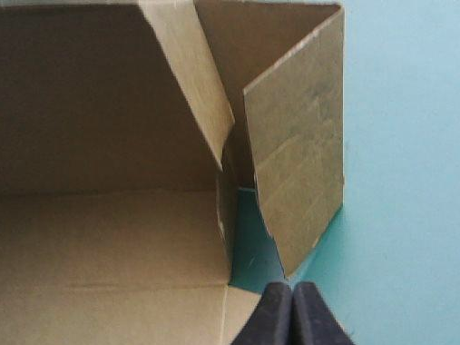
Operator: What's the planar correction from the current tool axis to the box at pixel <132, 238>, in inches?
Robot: 5.5 left, 4.2 down
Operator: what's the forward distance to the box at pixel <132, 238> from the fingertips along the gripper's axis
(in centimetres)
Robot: 26.5
